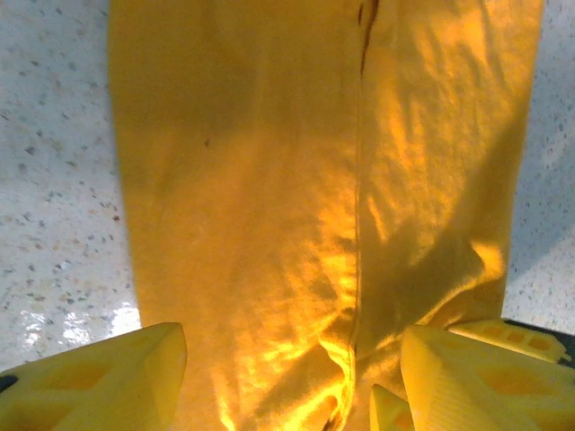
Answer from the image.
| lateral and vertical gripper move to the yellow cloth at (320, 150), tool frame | Right 12 mm; up 26 mm. |
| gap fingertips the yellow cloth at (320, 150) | 96 mm. |
